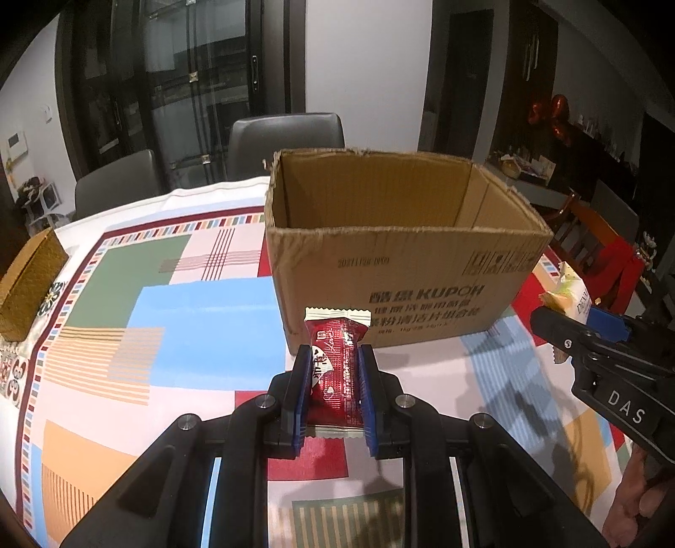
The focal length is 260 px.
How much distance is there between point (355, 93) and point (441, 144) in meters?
2.431

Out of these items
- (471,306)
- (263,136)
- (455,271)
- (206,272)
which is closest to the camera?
(455,271)

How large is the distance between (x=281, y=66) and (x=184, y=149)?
2.349 feet

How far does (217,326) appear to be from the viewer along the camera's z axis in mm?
269

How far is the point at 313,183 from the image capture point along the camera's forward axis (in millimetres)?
262

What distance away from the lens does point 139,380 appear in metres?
0.213

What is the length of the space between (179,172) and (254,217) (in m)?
1.289

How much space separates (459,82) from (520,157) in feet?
4.130

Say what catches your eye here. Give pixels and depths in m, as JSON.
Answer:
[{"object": "red candy-bar wrapper", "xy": [337, 371], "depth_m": 0.105}]

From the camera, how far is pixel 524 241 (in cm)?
15.9

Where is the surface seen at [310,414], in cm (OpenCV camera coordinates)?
(-1.0, 5.4, 9.9)

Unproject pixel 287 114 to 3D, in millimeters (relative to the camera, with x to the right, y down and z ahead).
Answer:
(-153, -561, 704)

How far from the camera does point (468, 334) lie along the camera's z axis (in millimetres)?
265

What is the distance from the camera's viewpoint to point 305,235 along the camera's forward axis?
14.1 centimetres

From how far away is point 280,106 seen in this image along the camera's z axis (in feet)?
3.472

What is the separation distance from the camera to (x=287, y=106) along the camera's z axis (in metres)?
1.036

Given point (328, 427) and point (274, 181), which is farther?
point (274, 181)

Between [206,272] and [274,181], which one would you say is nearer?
[274,181]
